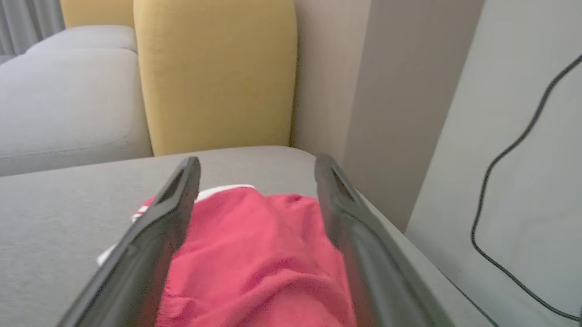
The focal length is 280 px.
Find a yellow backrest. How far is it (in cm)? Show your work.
Location: (215, 25)
Opposite edges: (138, 58), (296, 46)
Size in the image = sqrt((296 - 138)^2 + (58 - 46)^2) = 158 px
Physical size: about 30.5 cm
Depth = focal length * physical size / size in the image = 280 * 30.5 / 158 = 54.1 cm
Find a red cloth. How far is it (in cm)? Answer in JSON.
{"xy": [256, 272], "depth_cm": 18.8}
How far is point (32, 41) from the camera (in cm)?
306.1
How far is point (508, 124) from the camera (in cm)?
47.0
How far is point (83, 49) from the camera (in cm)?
130.3
